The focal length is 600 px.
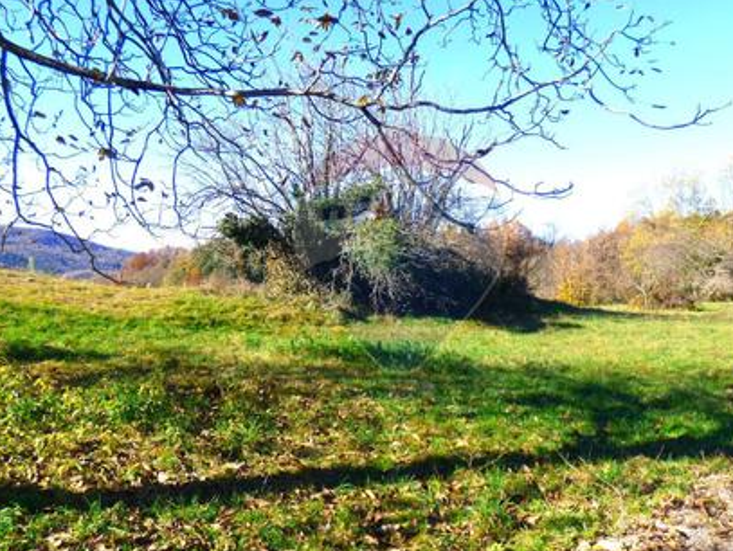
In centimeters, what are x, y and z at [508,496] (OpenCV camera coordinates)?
(110, 171, 445)

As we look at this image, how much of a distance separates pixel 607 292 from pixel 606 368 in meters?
24.4

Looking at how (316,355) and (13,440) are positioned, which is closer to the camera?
(13,440)

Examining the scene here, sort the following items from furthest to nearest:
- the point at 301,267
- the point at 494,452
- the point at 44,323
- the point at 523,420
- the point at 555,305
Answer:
1. the point at 555,305
2. the point at 44,323
3. the point at 301,267
4. the point at 523,420
5. the point at 494,452

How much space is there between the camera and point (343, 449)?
5.43m

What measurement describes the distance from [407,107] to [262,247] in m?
8.23

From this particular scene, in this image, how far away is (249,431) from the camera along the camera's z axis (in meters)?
5.63

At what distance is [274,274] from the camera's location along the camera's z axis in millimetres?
10707

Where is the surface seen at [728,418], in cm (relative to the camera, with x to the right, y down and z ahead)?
(419, 166, 662)

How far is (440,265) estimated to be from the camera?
6029 millimetres

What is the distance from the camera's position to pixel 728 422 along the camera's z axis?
6.47 meters

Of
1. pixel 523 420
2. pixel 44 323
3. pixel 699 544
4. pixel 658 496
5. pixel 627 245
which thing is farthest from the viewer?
pixel 627 245

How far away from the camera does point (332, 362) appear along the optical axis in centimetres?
896

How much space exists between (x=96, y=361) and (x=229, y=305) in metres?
5.47

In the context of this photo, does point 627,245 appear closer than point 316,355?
No

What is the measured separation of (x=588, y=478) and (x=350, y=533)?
217 cm

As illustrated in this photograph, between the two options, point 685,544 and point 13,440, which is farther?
point 13,440

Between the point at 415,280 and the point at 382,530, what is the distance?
2834 millimetres

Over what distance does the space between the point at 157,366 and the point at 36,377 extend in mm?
1390

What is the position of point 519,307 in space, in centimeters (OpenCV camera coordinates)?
(515, 108, 1975)

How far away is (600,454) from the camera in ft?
17.7

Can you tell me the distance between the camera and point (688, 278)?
103 feet

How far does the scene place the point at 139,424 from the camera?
221 inches
